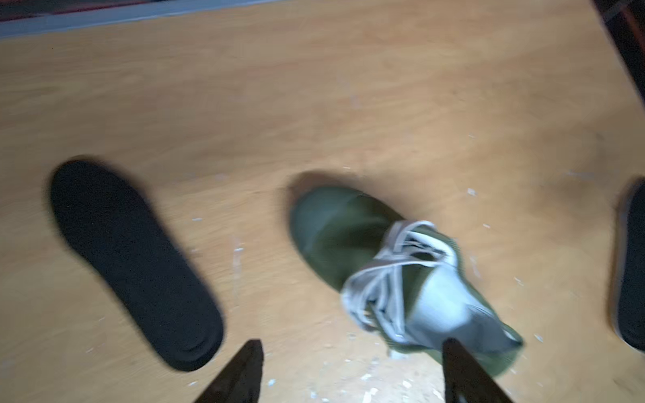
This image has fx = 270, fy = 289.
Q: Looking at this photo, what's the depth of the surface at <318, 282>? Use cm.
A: Its depth is about 30.0 centimeters.
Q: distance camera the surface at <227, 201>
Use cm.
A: The surface at <227, 201> sits about 30.6 centimeters away.
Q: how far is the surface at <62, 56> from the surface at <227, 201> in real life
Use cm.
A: Somewhere around 23.2 centimeters.
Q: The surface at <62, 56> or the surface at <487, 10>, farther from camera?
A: The surface at <487, 10> is the more distant one.
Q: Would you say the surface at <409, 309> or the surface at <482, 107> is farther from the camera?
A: The more distant is the surface at <482, 107>.
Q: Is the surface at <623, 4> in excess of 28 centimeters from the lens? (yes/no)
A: Yes
